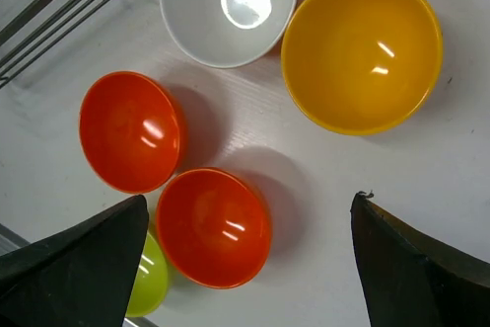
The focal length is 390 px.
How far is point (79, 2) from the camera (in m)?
0.407
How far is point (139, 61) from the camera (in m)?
0.397
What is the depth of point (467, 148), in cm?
30.9
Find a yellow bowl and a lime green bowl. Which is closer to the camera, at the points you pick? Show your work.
Yellow bowl: pixel (362, 45), depth: about 30.4 cm
Lime green bowl: pixel (149, 291), depth: about 40.2 cm
Depths: 30.4 < 40.2
Answer: yellow bowl
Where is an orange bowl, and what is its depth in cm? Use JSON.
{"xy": [131, 128], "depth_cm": 38.9}
